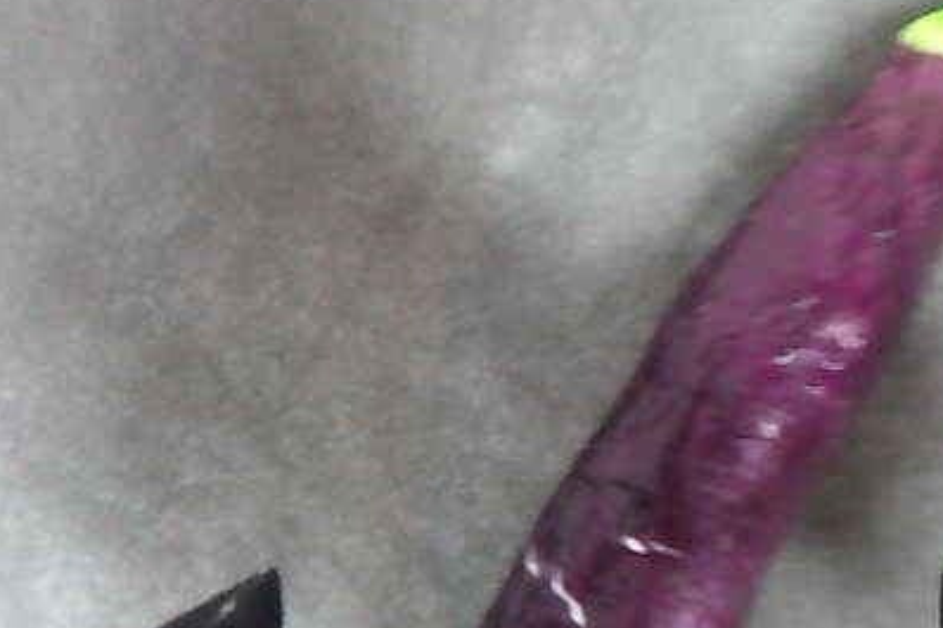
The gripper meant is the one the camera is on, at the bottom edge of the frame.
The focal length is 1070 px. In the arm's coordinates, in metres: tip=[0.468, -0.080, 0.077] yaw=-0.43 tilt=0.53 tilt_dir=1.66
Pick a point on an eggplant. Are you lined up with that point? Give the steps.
Eggplant: at (730, 463)
Going straight down, the gripper lands at: (668, 580)
Error right in the image ≈ 0.009 m
Error up in the image ≈ 0.017 m
Image right, in the arm's axes = (cos(yaw), sin(yaw)) = (cos(-0.43), sin(-0.43)) = (0.909, -0.417)
Image up, in the arm's axes = (-sin(yaw), cos(yaw)) = (0.417, 0.909)
Move = error right * image right + error up * image up = 0.009 * (0.909, -0.417) + 0.017 * (0.417, 0.909) = (0.015, 0.012) m
New position = tip + move = (0.468, -0.080) + (0.015, 0.012) = (0.483, -0.068) m
Distance to move = sqrt(0.015^2 + 0.012^2) = 0.019 m
Lined up (within 0.02 m)? 0.019 < 0.02, so yes
